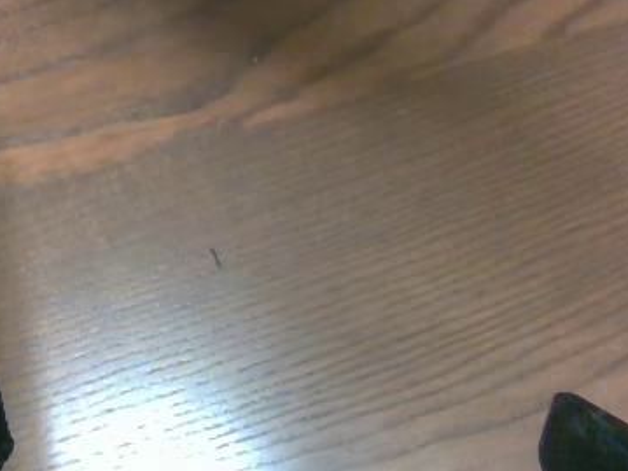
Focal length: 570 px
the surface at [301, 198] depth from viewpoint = 10.0 inches.
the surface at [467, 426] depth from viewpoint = 10.7 inches.
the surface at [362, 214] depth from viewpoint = 10.2 inches.
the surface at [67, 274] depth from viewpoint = 9.5 inches.
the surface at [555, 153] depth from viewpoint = 10.6 inches.
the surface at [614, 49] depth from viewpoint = 10.7 inches.
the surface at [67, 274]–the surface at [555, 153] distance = 8.9 inches.
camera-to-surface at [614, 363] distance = 11.0 inches.
